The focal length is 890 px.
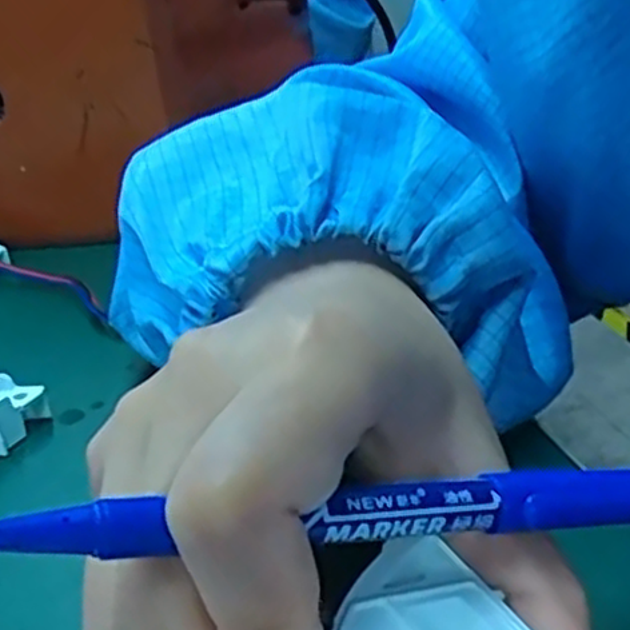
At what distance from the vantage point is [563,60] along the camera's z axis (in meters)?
0.293

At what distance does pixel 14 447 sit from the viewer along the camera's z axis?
289 millimetres

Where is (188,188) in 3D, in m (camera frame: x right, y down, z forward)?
(-0.039, -0.039, 0.276)

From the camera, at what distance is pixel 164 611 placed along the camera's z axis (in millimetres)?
140

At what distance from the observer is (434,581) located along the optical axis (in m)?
0.169

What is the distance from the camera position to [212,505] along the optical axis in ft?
0.420

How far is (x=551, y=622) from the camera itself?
0.162m

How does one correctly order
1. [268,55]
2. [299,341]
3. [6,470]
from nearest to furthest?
[299,341] < [6,470] < [268,55]

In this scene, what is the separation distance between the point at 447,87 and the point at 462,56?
13 mm

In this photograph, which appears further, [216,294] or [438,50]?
[438,50]

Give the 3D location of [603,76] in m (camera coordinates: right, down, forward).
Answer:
(0.093, -0.077, 0.287)

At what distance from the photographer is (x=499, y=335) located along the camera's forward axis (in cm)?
23.1

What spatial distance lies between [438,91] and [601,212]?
0.267ft

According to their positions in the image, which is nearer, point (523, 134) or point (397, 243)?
point (397, 243)

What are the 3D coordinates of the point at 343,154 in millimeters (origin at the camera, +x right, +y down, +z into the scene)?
(8, -45, 247)

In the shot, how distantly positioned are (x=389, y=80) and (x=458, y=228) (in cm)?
15.0

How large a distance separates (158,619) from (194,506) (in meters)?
0.024

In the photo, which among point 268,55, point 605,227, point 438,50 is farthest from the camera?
point 268,55

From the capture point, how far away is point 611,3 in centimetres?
27.8

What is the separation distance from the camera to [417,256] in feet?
0.735

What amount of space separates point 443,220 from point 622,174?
10.9 centimetres

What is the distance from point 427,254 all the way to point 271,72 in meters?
0.697
